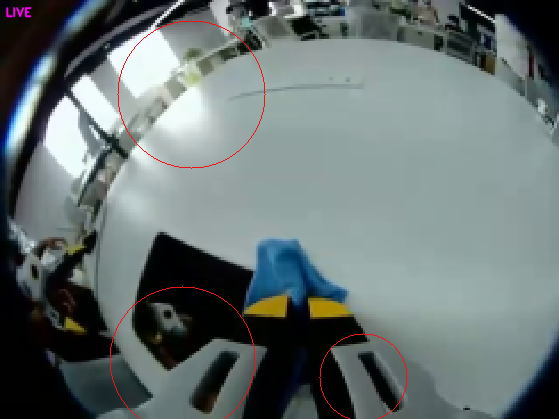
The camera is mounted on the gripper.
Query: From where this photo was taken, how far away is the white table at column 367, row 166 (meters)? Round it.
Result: 0.17 metres
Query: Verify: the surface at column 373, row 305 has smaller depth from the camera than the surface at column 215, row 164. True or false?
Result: True
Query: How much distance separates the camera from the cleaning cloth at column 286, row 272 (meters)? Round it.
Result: 0.11 metres
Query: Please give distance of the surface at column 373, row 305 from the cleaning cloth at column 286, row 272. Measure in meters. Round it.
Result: 0.07 metres
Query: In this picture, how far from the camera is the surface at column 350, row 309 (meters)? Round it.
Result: 0.12 metres
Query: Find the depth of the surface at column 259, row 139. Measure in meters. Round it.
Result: 0.24 metres
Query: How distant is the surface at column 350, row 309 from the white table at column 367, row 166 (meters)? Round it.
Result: 0.14 metres
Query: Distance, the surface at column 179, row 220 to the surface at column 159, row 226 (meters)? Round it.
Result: 0.05 metres
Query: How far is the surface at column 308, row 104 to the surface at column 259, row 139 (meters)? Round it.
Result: 0.10 metres
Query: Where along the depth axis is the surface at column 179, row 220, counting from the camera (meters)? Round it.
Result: 0.21 metres
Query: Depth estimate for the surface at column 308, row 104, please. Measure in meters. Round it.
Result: 0.25 metres
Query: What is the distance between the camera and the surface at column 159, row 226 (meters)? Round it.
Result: 0.22 metres
